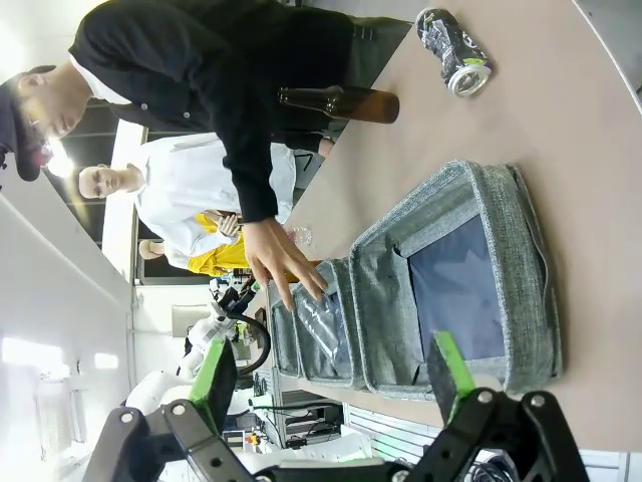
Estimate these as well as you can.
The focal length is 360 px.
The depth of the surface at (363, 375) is 542 mm.
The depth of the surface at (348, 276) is 597 mm.
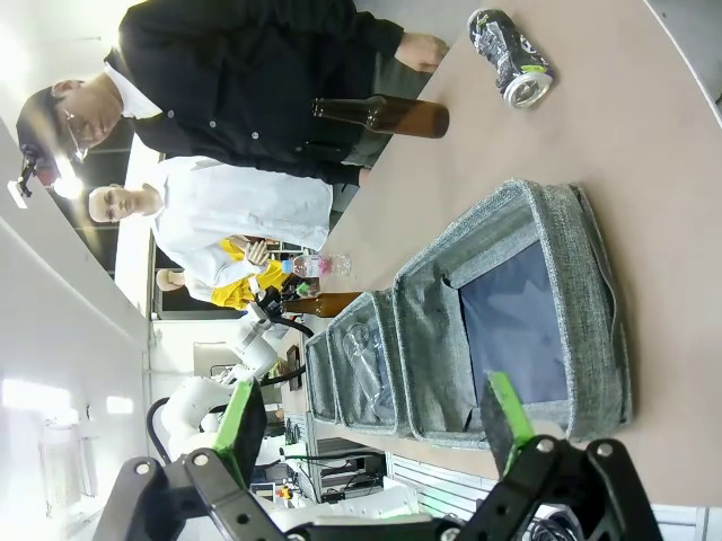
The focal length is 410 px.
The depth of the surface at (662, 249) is 257 mm.
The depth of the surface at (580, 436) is 249 mm.
